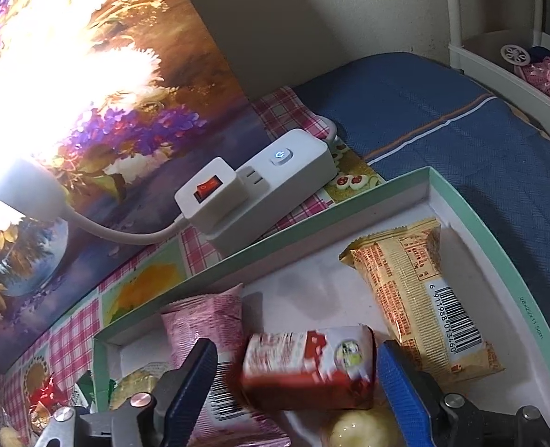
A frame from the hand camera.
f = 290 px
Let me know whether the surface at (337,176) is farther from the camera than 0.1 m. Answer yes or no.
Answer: yes
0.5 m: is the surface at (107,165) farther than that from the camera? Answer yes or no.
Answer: no
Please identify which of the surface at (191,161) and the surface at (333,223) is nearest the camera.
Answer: the surface at (333,223)
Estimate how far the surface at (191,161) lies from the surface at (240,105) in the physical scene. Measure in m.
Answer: approximately 0.063 m
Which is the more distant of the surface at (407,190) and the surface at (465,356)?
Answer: the surface at (407,190)
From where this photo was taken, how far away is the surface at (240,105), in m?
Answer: approximately 0.224 m
